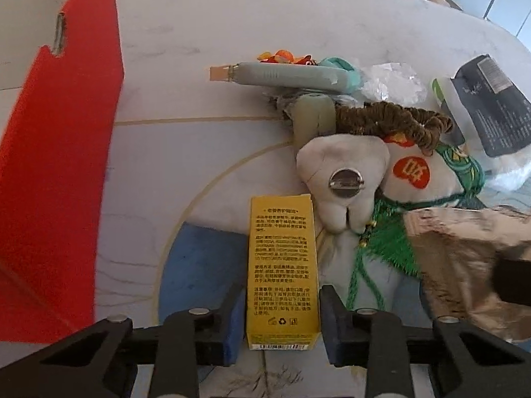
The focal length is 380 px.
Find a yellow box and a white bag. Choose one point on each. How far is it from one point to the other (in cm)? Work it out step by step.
Yellow box: at (281, 266), depth ≈ 15.8 cm
White bag: at (501, 116), depth ≈ 25.8 cm
Gap in the image plane ≈ 20.2 cm
Depth gap = 25.8 − 15.8 = 10.0 cm
Distance = √(gap in the image plane² + depth gap²) = √(20.2² + 10.0²) = 22.5 cm
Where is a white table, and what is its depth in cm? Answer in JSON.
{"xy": [196, 21], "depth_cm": 33.4}
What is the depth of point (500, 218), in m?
0.15
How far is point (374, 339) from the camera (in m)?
0.09
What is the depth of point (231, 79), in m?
0.25
